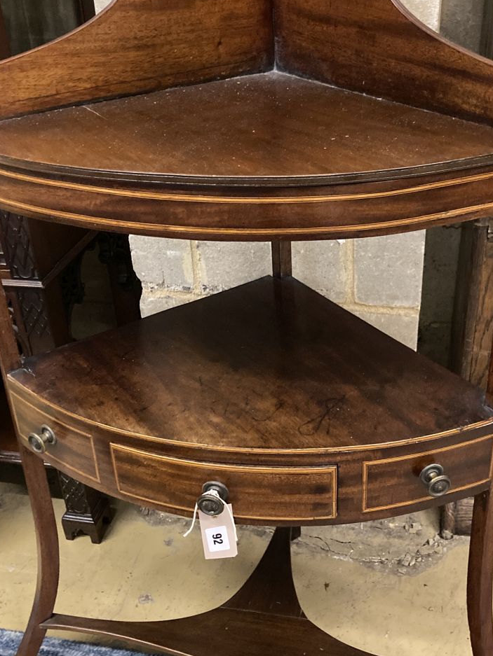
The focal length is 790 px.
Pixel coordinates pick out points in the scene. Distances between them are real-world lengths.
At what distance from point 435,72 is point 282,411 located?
19.1 inches

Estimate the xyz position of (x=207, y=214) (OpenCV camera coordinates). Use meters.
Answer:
(-0.04, -0.12, 0.85)

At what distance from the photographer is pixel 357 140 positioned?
0.91 meters

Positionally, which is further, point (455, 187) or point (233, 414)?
point (233, 414)

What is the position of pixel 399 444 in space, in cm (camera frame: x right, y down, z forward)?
(19, 15, 99)

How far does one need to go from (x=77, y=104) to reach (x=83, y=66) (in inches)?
2.1

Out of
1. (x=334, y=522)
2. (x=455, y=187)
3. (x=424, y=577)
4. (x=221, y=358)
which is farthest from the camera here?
(x=424, y=577)

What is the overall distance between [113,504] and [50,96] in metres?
1.04

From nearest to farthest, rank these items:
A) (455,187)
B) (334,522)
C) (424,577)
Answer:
(455,187) < (334,522) < (424,577)

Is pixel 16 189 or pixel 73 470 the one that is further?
pixel 73 470

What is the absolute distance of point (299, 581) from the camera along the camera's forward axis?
1617mm

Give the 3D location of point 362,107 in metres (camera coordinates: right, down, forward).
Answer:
(0.15, -0.29, 1.04)

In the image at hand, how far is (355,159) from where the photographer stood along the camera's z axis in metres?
0.85

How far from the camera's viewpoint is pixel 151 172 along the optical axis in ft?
2.76

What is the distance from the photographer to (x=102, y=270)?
2.10 meters

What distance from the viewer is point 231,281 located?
1.58m

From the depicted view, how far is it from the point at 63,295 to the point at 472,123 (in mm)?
953

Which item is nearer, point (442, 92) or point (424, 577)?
point (442, 92)

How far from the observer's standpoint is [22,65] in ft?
3.48

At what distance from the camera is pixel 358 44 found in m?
1.08

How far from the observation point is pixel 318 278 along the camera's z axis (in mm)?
1533

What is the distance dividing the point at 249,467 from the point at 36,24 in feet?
3.24

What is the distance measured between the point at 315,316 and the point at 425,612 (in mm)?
649
